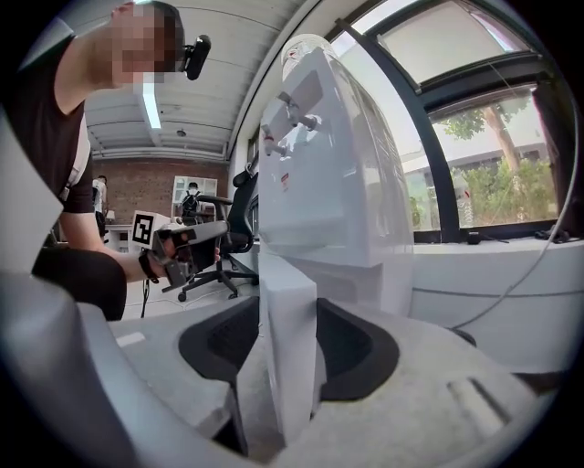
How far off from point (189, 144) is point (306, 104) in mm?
4095

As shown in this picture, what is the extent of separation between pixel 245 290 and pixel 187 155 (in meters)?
3.522

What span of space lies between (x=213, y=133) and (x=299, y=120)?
3.584 metres

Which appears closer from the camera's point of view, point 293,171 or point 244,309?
point 244,309

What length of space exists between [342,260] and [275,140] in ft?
1.123

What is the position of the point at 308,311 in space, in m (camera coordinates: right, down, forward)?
(0.014, 0.062, 0.097)

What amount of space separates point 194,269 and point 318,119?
0.376m

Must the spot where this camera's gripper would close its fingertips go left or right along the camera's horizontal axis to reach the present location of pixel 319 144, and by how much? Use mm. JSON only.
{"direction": "right", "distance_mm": 55}

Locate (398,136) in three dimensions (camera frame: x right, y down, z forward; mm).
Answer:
(559, -491, 526)

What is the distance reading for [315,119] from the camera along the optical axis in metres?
0.210

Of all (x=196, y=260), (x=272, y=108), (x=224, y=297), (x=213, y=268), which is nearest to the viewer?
(x=196, y=260)

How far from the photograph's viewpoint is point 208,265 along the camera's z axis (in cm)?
26.3

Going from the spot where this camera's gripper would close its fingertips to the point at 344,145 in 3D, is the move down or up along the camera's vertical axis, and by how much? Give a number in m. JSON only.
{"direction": "up", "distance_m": 0.163}

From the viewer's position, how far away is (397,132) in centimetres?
52.6

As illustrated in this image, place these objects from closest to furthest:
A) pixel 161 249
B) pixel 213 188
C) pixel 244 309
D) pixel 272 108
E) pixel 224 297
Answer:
1. pixel 244 309
2. pixel 161 249
3. pixel 272 108
4. pixel 224 297
5. pixel 213 188

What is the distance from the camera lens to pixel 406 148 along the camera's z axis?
0.504 m

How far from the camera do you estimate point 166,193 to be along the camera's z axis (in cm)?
249.3

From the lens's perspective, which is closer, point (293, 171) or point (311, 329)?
point (311, 329)

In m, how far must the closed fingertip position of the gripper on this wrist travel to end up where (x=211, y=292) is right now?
1.155

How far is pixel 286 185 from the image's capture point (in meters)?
0.294

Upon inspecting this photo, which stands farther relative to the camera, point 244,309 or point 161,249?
point 161,249

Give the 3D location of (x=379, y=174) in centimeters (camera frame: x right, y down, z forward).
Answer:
(12.5, -8.1, 16.8)

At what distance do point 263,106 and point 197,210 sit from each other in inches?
82.05

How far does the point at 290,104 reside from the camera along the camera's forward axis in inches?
8.02

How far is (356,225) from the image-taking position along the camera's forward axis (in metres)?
0.144

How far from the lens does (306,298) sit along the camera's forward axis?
9.7 cm

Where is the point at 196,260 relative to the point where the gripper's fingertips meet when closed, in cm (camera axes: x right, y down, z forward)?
(-18.7, 0.6, 14.5)
